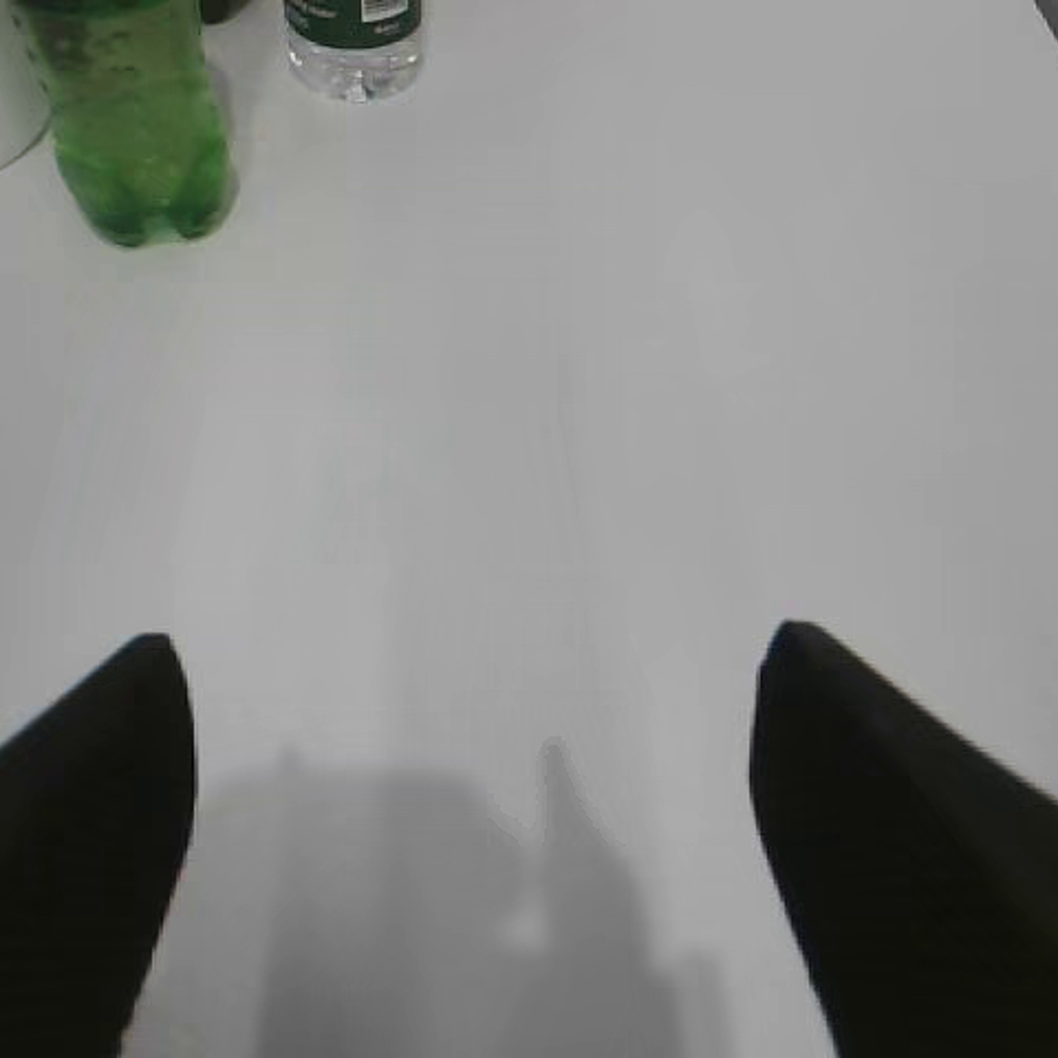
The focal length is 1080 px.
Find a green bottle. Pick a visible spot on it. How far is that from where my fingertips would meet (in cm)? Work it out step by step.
Where the fingertips would meet: pixel (481, 715), depth: about 12.1 cm
Green bottle: pixel (137, 120), depth: about 34.8 cm
Ahead = object depth - fingertip depth = 34.8 - 12.1 = 22.7 cm
Right of the fingertips: about -11.2 cm
Down from the fingertips: about -14.3 cm
Total distance = sqrt(ahead^2 + right^2 + down^2) = sqrt(22.7^2 + (-11.2)^2 + (-14.3)^2) = 29.1 cm
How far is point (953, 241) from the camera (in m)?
0.40
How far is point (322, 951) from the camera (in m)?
0.26
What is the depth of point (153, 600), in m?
0.31
